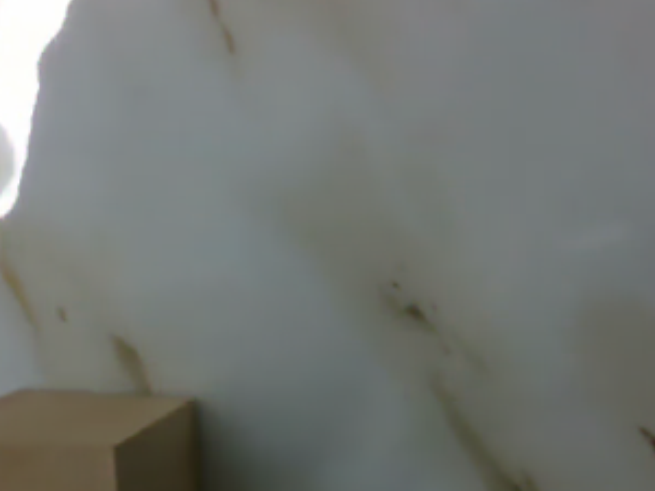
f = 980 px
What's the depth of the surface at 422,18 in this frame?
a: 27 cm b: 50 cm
a
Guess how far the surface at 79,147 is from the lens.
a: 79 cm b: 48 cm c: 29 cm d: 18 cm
c
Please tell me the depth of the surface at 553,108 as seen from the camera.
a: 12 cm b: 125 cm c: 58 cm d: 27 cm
d
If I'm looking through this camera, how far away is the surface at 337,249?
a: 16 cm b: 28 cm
b
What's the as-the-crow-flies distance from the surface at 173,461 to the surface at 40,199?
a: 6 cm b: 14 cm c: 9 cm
c
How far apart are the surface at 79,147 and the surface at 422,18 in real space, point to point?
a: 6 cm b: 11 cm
b
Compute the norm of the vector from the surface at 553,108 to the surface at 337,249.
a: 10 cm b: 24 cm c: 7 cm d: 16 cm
c
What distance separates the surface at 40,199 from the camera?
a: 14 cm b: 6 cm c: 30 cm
c
